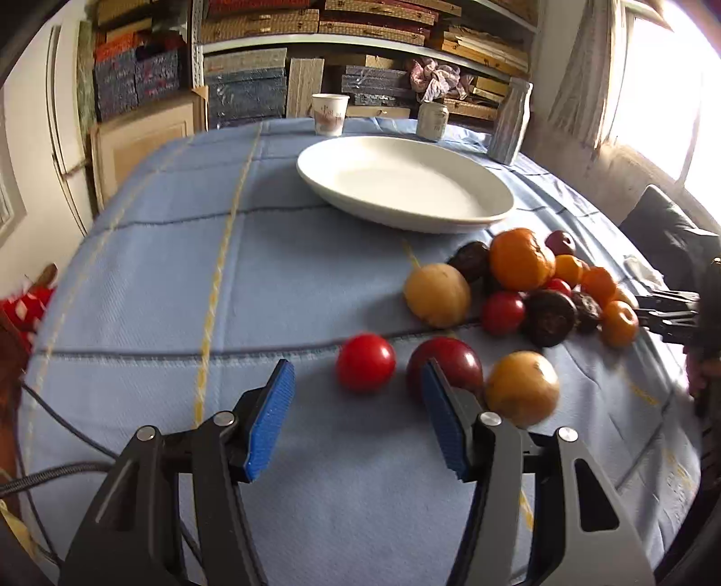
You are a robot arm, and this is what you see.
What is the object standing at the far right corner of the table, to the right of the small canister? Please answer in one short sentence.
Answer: It is a tall, grey, bottle-shaped container.
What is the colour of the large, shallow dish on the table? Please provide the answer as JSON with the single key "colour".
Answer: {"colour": "white"}
What's the camera depth reading for the yellow-brown fruit at (x=523, y=389)?
Answer: 11.7 cm.
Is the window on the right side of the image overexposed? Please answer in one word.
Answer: Yes
Which of pixel (x=553, y=114) or pixel (x=554, y=182) is the shorter distance from the camera?
Answer: Pixel (x=554, y=182).
